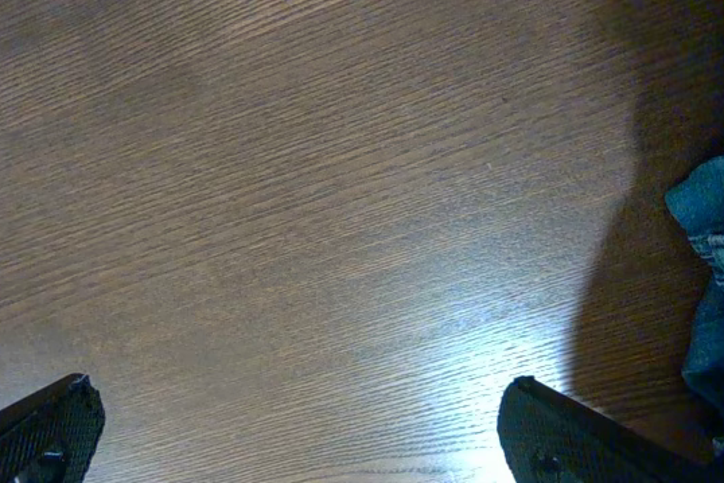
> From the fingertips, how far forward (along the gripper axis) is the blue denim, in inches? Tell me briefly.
Roughly 5.5 in.
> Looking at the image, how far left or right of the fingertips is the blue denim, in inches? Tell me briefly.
For the blue denim: 8.0 in right.
